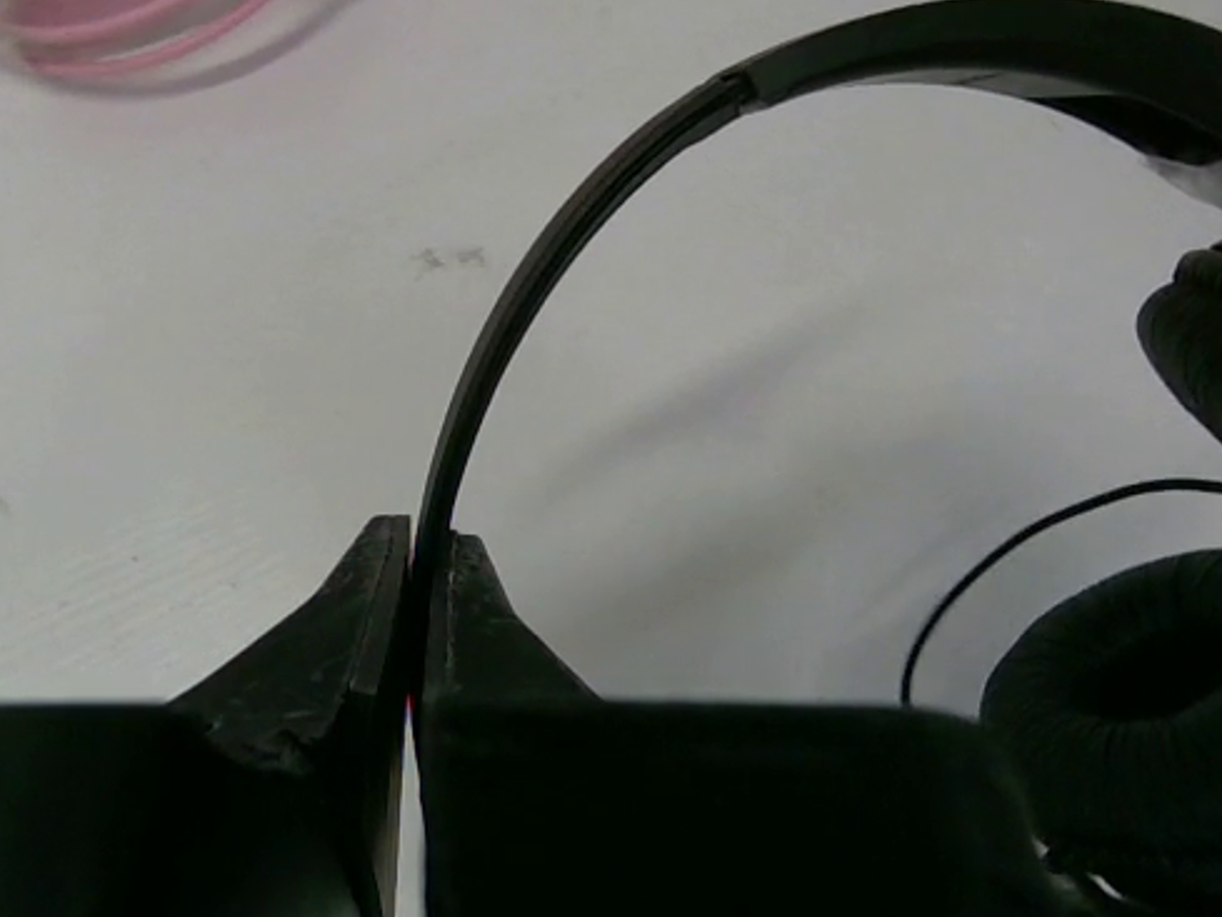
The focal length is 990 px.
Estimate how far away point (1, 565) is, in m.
0.32
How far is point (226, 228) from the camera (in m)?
0.36
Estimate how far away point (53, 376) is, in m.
0.34
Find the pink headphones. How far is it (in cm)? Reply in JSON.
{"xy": [96, 11], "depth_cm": 32.8}
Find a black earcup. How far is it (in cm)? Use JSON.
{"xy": [1123, 708], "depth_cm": 16.2}
